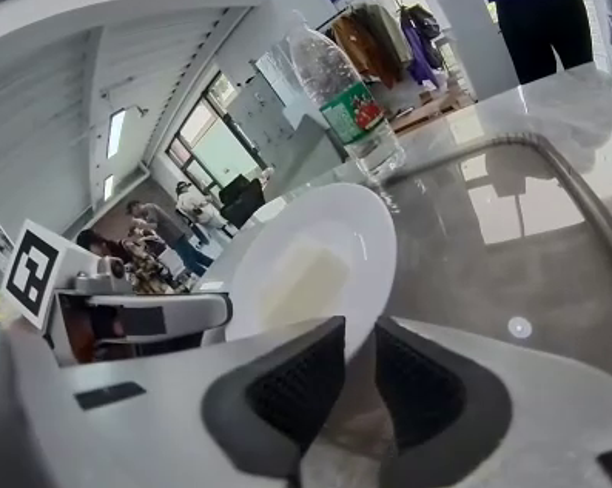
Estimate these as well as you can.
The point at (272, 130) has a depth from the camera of 9.8 feet.
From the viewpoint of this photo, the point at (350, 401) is 0.4 feet away.
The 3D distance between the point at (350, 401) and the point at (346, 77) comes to 0.9 feet.
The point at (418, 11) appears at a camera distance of 4.5 feet.
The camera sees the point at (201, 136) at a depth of 14.8 feet.
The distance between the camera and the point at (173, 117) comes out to 13.6 feet.
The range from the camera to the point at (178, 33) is 6.9 feet.
